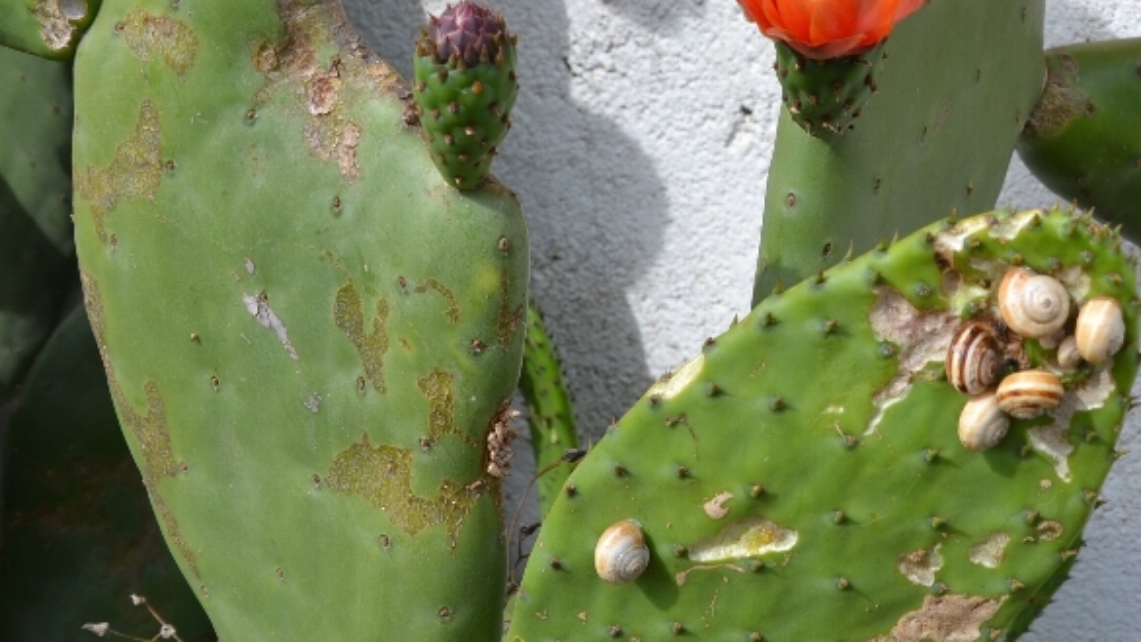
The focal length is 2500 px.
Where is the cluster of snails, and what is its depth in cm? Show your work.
Position in the image: (1028, 383)
Edges: (958, 416), (1104, 297)
Apparent span = √((1104 - 958)² + (416 - 297)²) = 188 px
Physical span ≈ 5.1 cm
Distance = focal length · physical span / apparent span = 2500 · 5.1 / 188 = 67.8 cm
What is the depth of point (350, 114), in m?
0.775
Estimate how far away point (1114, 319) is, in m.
0.669
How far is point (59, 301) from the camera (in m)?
1.042
